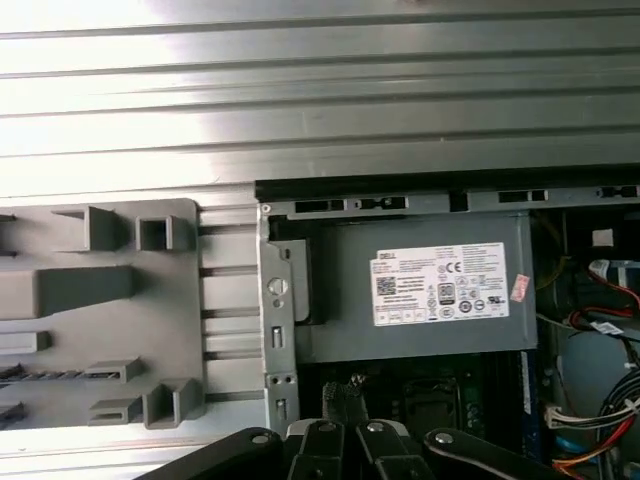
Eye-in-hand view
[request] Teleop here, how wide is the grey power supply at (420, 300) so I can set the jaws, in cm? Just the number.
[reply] 7.9
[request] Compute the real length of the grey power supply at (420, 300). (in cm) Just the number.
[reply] 12.5
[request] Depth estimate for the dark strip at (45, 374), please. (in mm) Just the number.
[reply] 357
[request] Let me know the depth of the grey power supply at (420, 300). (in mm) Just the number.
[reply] 224
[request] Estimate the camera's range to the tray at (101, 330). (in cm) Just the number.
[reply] 36.6
